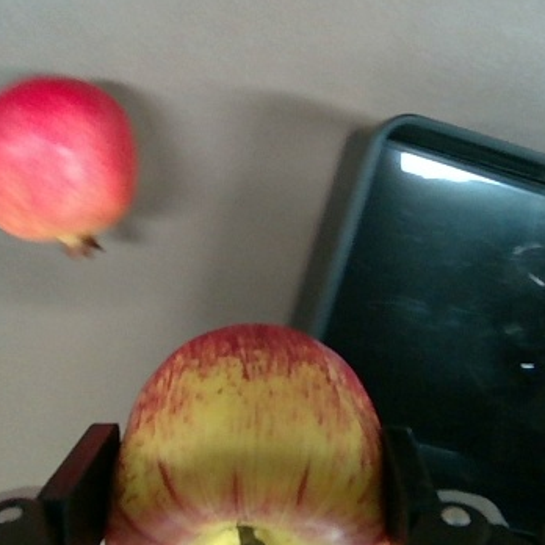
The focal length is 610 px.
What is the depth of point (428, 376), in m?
0.39
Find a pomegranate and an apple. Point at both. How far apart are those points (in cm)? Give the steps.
Pomegranate: at (50, 162), depth ~ 25.4 cm
Apple: at (246, 470), depth ~ 12.3 cm
Gap in the image plane ~ 12.1 cm
Depth gap = 25.4 - 12.3 = 13.1 cm
Total distance = sqrt(gap in the image plane**2 + depth gap**2) = sqrt(12.1**2 + 13.1**2) = 17.8 cm
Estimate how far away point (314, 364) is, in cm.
14.4
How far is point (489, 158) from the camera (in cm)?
32.4
